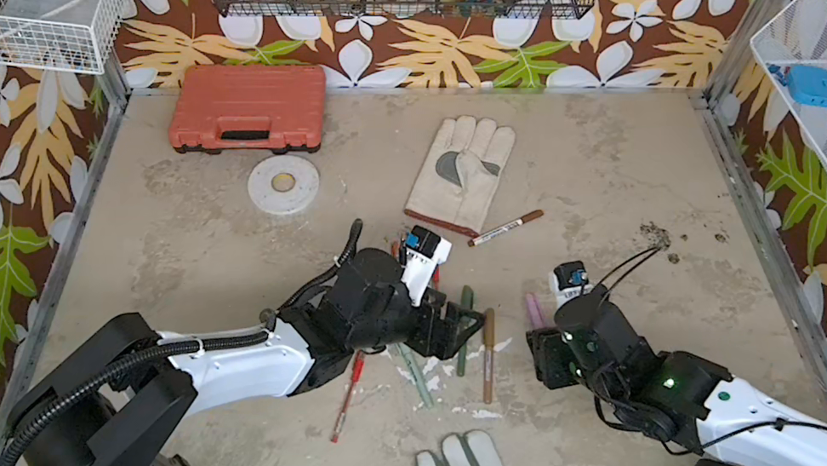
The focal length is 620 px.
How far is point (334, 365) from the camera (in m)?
0.66
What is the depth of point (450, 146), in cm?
112.8
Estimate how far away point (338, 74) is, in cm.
123.6
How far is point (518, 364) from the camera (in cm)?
88.9
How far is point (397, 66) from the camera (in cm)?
122.9
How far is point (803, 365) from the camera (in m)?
0.90
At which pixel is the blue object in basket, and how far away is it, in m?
(809, 85), 0.872 m
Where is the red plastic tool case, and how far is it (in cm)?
(220, 107), 116.0 cm
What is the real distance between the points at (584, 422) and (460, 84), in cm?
66.2
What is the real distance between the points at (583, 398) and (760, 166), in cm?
58.0
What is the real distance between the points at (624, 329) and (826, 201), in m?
0.55
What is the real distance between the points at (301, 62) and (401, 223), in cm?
38.8
